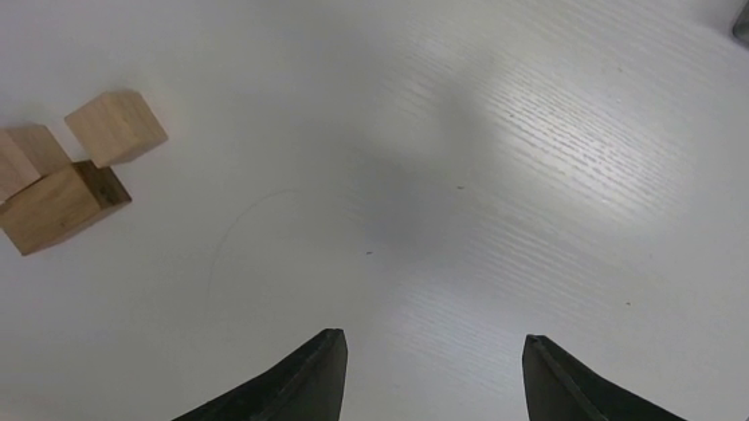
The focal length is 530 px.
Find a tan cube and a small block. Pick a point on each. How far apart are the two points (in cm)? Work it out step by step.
Tan cube: at (31, 152), depth ≈ 28.5 cm
Small block: at (117, 128), depth ≈ 27.4 cm
Offset in the image plane ≈ 5.5 cm
Depth offset = 28.5 − 27.4 = 1.1 cm
Straight-line distance = √(offset in the image plane² + depth offset²) = √(5.5² + 1.1²) = 5.6 cm
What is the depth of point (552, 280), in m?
0.322
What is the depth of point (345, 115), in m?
0.295
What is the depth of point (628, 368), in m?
0.338
